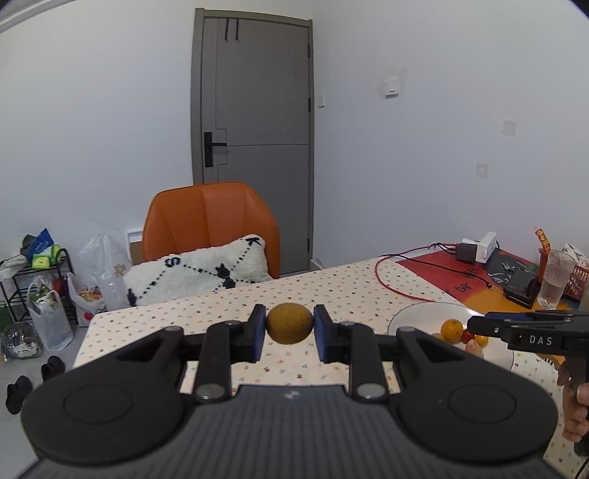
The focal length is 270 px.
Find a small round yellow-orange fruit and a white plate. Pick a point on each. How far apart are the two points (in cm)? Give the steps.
Small round yellow-orange fruit: pixel (289, 321), depth ≈ 13.9 cm
White plate: pixel (426, 316), depth ≈ 40.9 cm
Offset across the image ≈ 24.1 cm
Depth offset = 40.9 - 13.9 = 27.0 cm
Total distance = √(offset across the image² + depth offset²) = √(24.1² + 27.0²) = 36.2 cm
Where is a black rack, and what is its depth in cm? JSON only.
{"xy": [64, 266], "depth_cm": 139.2}
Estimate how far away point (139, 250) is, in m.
1.619
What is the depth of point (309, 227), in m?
2.185
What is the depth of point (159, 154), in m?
1.564
